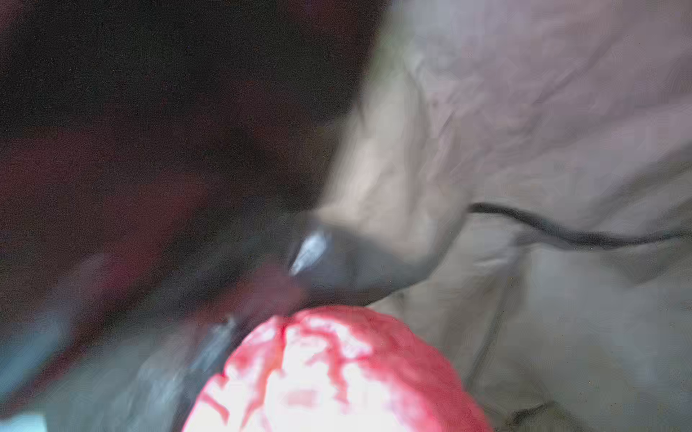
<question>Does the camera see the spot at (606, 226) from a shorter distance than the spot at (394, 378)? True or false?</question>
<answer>false</answer>
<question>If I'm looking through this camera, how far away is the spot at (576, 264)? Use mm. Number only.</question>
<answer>185</answer>
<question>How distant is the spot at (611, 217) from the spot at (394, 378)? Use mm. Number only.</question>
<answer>228</answer>
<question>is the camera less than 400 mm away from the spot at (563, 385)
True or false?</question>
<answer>true</answer>
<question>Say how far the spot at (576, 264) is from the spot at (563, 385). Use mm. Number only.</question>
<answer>82</answer>
